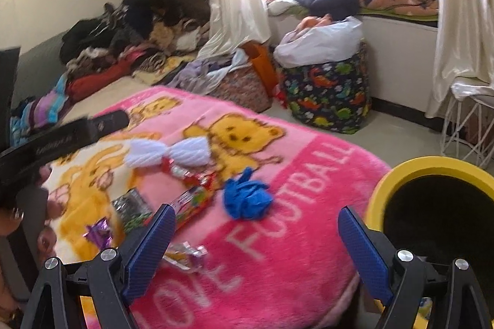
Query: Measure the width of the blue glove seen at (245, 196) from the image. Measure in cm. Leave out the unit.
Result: 6.3
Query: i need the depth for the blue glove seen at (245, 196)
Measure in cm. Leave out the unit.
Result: 26.5
